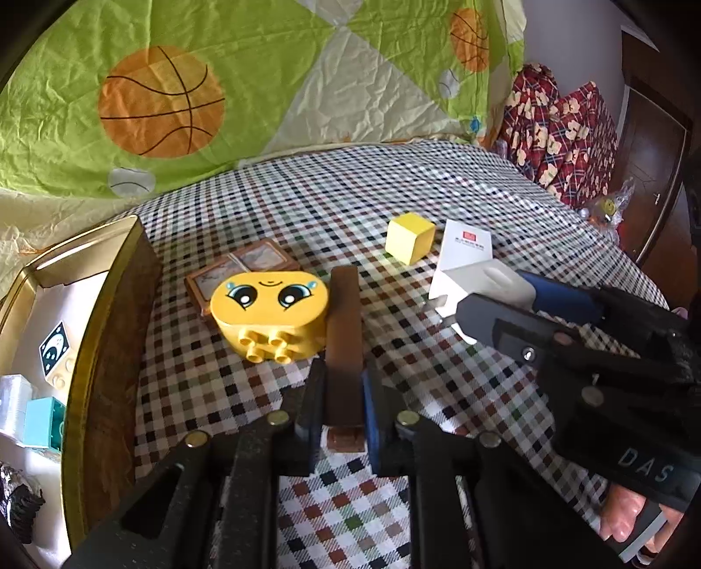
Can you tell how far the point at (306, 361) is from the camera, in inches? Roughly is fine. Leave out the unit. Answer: 6
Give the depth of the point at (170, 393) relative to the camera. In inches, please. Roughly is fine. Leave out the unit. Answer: 5
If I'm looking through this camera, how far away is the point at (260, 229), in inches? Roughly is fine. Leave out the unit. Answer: 9
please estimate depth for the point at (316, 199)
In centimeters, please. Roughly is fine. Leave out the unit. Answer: 27
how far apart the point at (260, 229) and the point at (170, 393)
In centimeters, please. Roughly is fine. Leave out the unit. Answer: 16
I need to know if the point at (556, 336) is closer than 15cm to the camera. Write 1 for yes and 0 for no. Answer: 1
